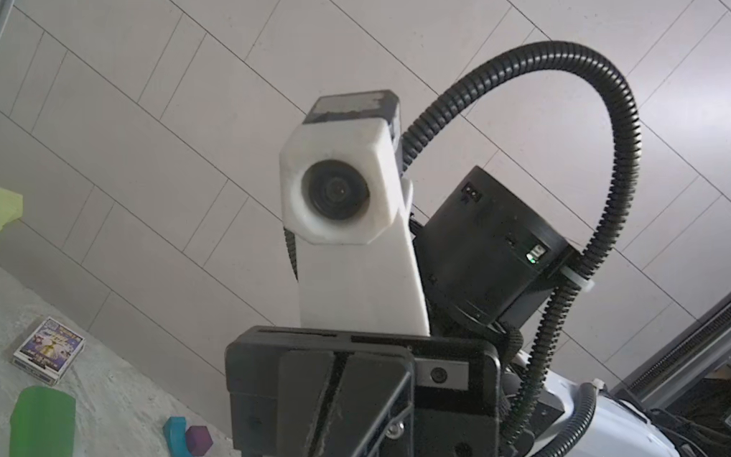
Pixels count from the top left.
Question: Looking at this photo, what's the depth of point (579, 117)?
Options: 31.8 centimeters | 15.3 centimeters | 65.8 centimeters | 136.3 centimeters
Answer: 65.8 centimeters

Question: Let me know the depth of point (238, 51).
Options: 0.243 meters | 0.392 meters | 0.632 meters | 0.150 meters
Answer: 0.632 meters

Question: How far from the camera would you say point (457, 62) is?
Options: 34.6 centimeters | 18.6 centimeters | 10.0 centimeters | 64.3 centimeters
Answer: 64.3 centimeters

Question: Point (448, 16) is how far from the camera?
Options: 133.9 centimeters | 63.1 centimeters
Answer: 63.1 centimeters

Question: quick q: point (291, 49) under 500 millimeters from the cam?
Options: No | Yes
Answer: No

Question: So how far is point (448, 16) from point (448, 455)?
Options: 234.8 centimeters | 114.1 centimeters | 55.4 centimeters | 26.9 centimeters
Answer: 55.4 centimeters

